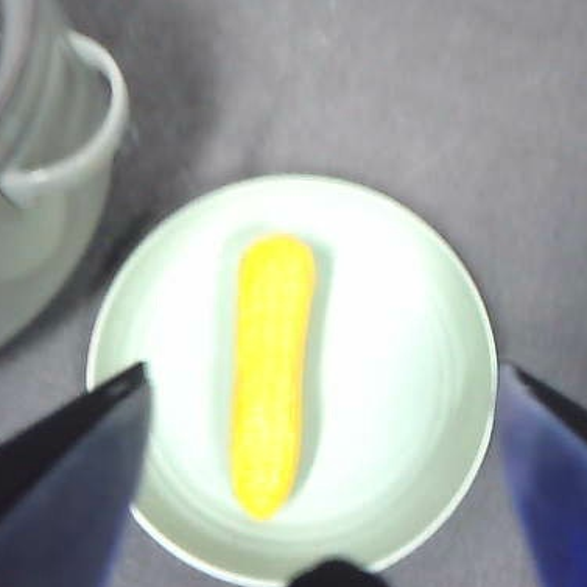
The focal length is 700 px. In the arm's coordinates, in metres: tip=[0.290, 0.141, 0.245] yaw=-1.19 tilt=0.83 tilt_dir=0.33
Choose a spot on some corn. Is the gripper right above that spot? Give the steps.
Corn: at (268, 371)
Where the gripper would land: (292, 507)
Offset right in the image ≈ -0.013 m
Offset up in the image ≈ 0.056 m
Image right, in the arm's axes = (cos(yaw), sin(yaw)) = (cos(-1.19), sin(-1.19)) = (0.372, -0.928)
Image up, in the arm's axes = (-sin(yaw), cos(yaw)) = (0.928, 0.372)
Move = offset right · image right + offset up · image up = -0.013 · (0.372, -0.928) + 0.056 · (0.928, 0.372) = (0.047, 0.033) m
Goal = tip + move = (0.290, 0.141) + (0.047, 0.033) = (0.337, 0.174) m
Length of the move = √(0.047² + 0.033²) = 0.057 m
Lined up (within 0.02 m)? 0.057 ≥ 0.02, so no
